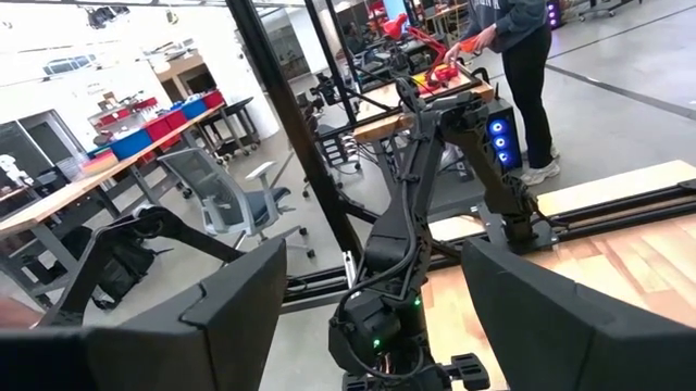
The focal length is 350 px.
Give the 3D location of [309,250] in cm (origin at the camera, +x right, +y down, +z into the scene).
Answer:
(-27.8, 42.9, 264.5)

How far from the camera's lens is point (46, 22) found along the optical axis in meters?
4.37

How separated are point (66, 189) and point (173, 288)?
4.650 feet

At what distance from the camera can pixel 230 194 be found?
2289 mm

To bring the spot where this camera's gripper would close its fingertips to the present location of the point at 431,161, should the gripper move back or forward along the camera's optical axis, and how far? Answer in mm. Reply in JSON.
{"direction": "forward", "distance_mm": 353}

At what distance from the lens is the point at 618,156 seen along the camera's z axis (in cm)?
231.5

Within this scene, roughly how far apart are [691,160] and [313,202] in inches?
106.39

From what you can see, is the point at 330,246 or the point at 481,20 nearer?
the point at 481,20

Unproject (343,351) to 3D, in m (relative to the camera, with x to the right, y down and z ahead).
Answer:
(-0.004, 0.179, 0.396)

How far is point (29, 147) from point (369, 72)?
12.433ft

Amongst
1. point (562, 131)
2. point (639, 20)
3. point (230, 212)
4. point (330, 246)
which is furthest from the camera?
point (639, 20)

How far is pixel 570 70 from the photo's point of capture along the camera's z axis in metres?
3.93

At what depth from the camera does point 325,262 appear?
2.46m

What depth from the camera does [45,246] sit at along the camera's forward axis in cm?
291.8

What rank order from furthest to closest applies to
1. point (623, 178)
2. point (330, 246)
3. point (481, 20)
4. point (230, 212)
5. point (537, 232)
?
point (330, 246)
point (230, 212)
point (481, 20)
point (623, 178)
point (537, 232)

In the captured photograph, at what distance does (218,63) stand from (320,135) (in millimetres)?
4096

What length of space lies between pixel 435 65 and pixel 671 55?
8.946 ft

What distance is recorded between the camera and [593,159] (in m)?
2.40

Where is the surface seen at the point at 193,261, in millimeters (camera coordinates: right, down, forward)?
(-1434, 638, 3286)

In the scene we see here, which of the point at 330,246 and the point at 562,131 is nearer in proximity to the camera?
the point at 330,246

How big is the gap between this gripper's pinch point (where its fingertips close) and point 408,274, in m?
0.30

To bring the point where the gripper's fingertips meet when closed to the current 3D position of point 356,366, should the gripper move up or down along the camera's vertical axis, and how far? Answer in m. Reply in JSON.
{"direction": "down", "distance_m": 0.175}

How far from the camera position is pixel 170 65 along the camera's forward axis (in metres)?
5.25

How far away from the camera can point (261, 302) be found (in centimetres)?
8.2

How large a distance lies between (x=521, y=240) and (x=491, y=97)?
1.27m

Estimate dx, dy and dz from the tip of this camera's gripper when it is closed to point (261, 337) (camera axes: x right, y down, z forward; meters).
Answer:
(-0.031, 0.016, -0.026)

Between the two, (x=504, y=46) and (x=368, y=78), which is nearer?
(x=504, y=46)
